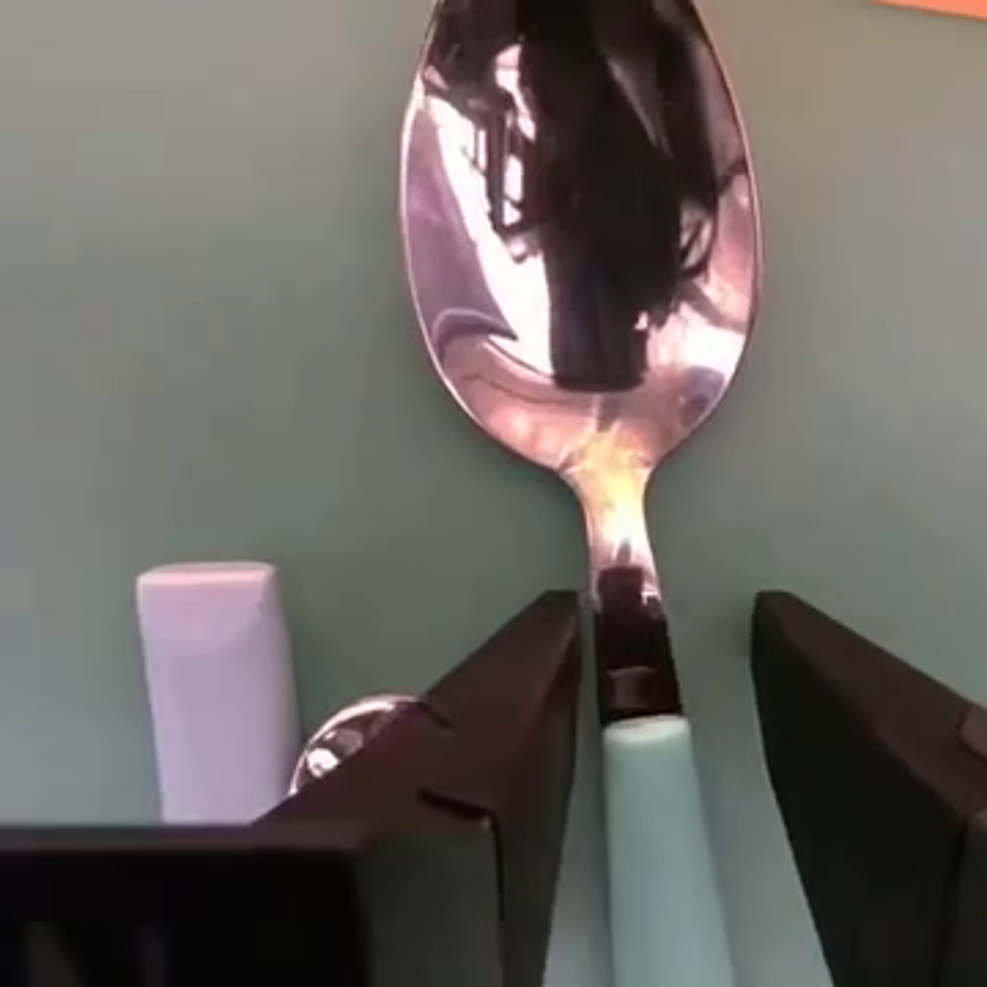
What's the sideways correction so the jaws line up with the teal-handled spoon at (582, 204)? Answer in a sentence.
The lateral shift required before the jaws line up with the teal-handled spoon at (582, 204) is 0.013 m left.
